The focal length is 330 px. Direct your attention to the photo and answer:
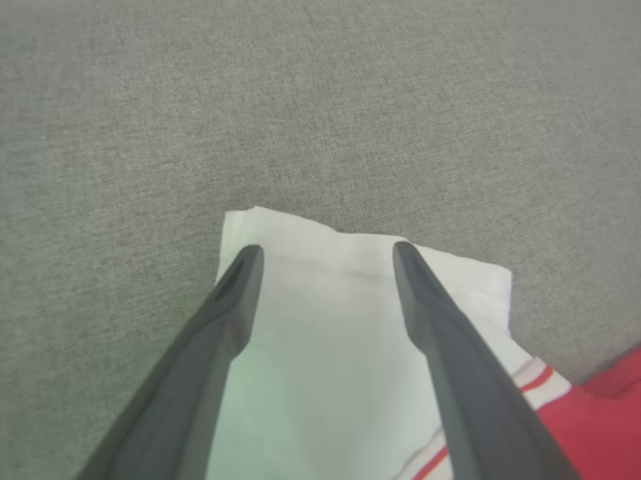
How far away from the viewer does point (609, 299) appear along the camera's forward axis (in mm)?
158

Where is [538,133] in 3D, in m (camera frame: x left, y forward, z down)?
(-0.121, 0.170, -0.059)

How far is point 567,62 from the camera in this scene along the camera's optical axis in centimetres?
18.6

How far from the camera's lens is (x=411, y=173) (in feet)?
0.504

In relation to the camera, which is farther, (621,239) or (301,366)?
(621,239)

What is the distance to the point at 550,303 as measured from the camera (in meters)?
0.152

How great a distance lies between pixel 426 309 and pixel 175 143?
12.4 cm

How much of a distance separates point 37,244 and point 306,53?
143 mm

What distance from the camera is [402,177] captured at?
0.153m

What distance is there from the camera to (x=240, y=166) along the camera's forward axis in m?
0.144

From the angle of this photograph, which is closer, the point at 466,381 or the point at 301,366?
the point at 466,381

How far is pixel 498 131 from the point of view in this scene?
0.544 ft

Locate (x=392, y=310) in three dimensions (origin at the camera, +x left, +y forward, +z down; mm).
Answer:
(-30, 135, 29)

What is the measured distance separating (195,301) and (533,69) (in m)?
0.222

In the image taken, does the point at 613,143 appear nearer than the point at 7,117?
No

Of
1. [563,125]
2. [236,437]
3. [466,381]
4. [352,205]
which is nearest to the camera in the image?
[466,381]

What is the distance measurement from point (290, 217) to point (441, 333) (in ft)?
0.276

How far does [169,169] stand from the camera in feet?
0.460

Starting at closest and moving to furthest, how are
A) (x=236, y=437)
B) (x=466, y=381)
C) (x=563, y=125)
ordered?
(x=466, y=381) < (x=236, y=437) < (x=563, y=125)

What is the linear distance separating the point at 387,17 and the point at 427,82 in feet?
0.150

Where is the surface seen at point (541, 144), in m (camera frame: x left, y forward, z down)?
(-0.122, 0.169, -0.053)

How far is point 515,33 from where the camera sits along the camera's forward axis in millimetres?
186

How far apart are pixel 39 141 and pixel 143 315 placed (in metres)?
0.085
